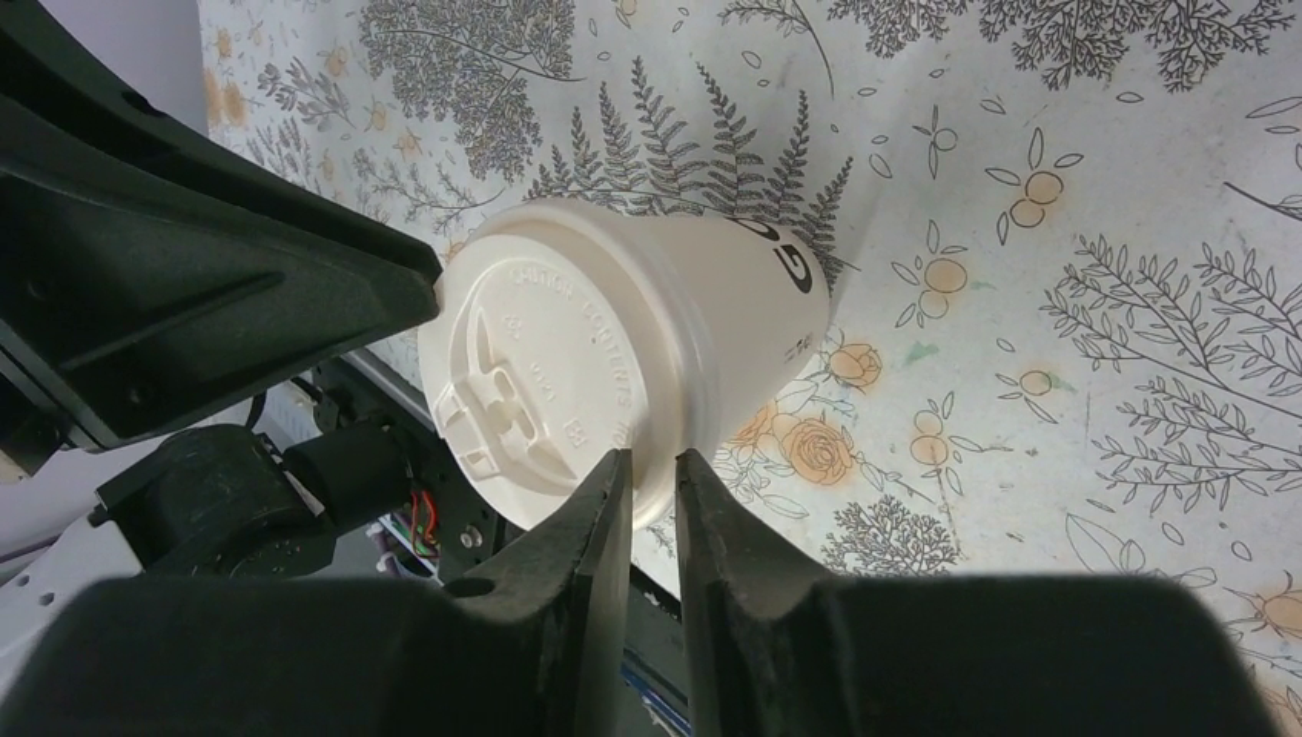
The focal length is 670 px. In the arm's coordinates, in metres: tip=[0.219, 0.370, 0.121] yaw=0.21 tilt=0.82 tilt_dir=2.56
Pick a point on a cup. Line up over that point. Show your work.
Cup: pixel (616, 337)
Where the gripper would land: (729, 413)
Offset right in the picture ~ -0.007 m
Offset up in the picture ~ 0.028 m
Picture right, in the arm's axes = (cos(yaw), sin(yaw)) = (cos(0.21), sin(0.21)) = (0.978, 0.208)
Picture up, in the arm's axes = (-sin(yaw), cos(yaw)) = (-0.208, 0.978)
Move = offset right * picture right + offset up * picture up = -0.007 * (0.978, 0.208) + 0.028 * (-0.208, 0.978) = (-0.013, 0.026) m
Target = tip + move = (0.219, 0.370) + (-0.013, 0.026) = (0.206, 0.396) m
Length of the move = sqrt((-0.013)**2 + 0.026**2) = 0.029 m
Already lined up (within 0.02 m)? 0.029 >= 0.02, so no
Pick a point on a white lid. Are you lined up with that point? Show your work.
White lid: pixel (530, 369)
Where the gripper would land: (729, 413)
Offset right in the picture ~ -0.038 m
Offset up in the picture ~ 0.014 m
Picture right, in the arm's axes = (cos(yaw), sin(yaw)) = (cos(0.21), sin(0.21)) = (0.978, 0.208)
Picture up, in the arm's axes = (-sin(yaw), cos(yaw)) = (-0.208, 0.978)
Move = offset right * picture right + offset up * picture up = -0.038 * (0.978, 0.208) + 0.014 * (-0.208, 0.978) = (-0.040, 0.006) m
Target = tip + move = (0.219, 0.370) + (-0.040, 0.006) = (0.179, 0.376) m
Length of the move = sqrt((-0.040)**2 + 0.006**2) = 0.040 m
Lined up (within 0.02 m)? 0.040 >= 0.02, so no
